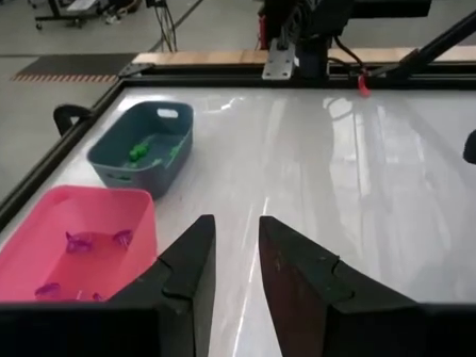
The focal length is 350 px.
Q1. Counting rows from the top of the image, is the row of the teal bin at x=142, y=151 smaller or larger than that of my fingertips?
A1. Smaller

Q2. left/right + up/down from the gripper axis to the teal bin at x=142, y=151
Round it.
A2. 4 in left and 4 in down

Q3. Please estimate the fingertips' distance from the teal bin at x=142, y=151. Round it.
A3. Around 16 in

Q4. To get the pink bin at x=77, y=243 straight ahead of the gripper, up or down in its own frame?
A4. Down

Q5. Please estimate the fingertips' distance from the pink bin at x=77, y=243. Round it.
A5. Around 13 in

